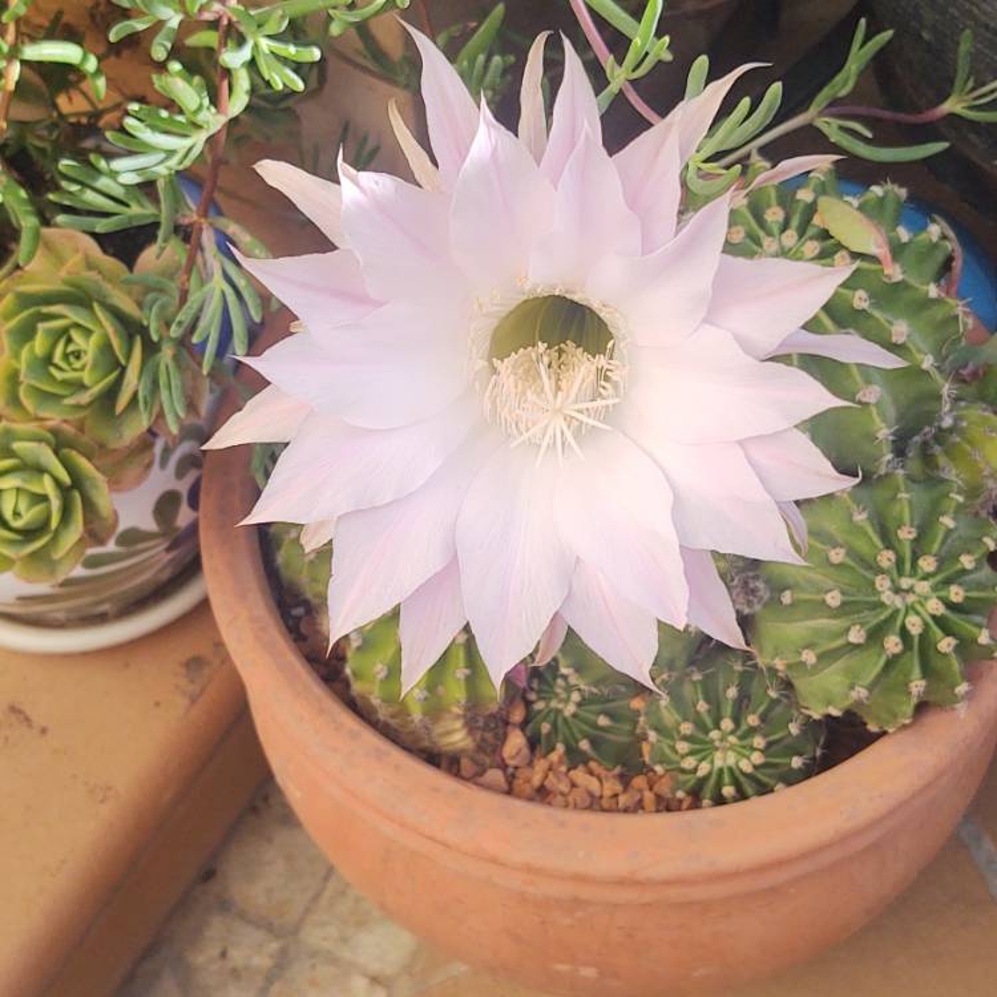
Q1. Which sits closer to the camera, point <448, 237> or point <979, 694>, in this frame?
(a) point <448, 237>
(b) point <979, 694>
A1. a

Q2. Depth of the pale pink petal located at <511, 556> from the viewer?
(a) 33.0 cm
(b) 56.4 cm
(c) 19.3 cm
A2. a

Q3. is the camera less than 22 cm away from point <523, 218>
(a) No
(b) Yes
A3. a

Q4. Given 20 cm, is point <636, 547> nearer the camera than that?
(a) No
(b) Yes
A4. a

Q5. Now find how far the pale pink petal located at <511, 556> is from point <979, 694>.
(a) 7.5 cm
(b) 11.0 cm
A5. b

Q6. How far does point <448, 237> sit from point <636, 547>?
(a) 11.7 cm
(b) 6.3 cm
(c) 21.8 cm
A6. b

